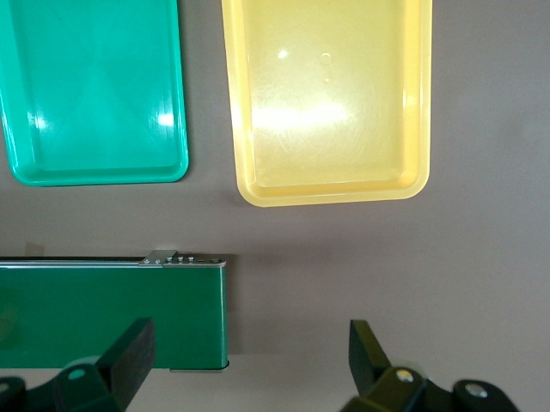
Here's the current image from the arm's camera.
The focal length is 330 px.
Query: How far into the scene is the spot at (373,154), counting from the camera (m)?
Result: 0.475 m
Query: Range to the yellow tray seen at (326,103) (m)?
Result: 0.464 m
Query: Tell me the distance from the viewpoint to the spot at (347,328). Give it in m.
Result: 0.522 m
Query: How far does the spot at (485,148) lie from the point of view of this shot (m)?
Result: 0.471 m
Query: So how far away from us is the spot at (388,41) in this picture (m)?
Result: 0.448 m
